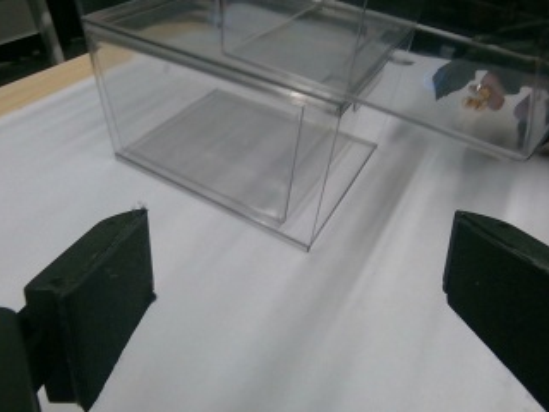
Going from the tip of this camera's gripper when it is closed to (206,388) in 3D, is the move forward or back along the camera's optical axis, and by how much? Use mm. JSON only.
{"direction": "forward", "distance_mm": 82}

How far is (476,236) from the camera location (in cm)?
8.5

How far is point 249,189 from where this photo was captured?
0.29 metres

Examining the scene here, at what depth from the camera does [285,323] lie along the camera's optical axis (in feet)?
0.74

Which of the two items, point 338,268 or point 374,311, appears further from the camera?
point 338,268

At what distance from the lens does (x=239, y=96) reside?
0.762 ft

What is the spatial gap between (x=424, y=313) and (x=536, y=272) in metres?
0.18

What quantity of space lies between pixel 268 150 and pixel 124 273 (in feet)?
0.60

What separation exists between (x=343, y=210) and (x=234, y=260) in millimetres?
100

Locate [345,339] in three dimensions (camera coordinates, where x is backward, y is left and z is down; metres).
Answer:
(-0.223, -0.042, 0.079)

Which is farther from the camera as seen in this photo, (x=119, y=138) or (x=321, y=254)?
(x=119, y=138)

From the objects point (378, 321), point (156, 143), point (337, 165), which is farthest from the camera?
point (337, 165)

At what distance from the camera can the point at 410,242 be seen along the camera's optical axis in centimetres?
28.1

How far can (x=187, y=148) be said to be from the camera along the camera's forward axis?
0.942 feet

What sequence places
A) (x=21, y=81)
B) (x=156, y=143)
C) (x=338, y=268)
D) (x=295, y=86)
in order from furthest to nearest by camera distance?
(x=21, y=81)
(x=156, y=143)
(x=338, y=268)
(x=295, y=86)

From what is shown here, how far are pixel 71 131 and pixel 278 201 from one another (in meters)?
0.21

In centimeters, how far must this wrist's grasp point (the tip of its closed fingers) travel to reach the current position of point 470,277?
4.8

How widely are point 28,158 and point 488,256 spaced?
0.35 metres

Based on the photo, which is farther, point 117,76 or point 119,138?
point 119,138

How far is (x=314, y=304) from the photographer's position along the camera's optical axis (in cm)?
23.7

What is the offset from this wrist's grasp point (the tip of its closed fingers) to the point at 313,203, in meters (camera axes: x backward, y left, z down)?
(-0.188, -0.024, -0.010)

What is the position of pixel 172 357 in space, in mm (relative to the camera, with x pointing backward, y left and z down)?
(-206, 57, 85)

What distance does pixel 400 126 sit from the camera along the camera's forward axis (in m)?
0.40

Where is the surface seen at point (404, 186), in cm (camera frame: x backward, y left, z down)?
(-32.7, -11.3, -1.7)

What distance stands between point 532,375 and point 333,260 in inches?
7.58

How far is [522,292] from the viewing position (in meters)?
0.07

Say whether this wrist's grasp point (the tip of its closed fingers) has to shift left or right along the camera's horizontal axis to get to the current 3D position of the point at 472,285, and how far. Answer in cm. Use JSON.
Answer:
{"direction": "right", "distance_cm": 3.9}
